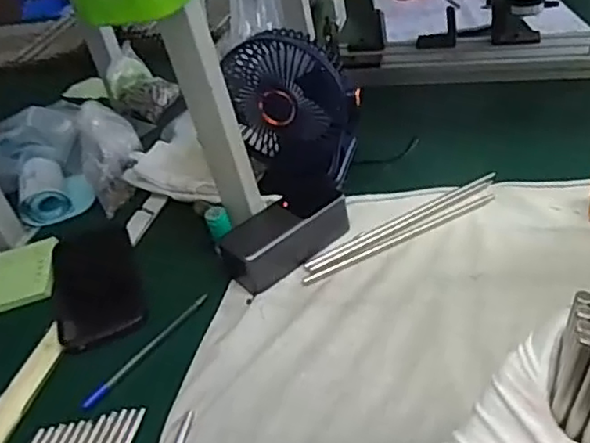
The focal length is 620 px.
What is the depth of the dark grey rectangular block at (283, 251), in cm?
63.9
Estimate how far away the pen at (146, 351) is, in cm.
56.6
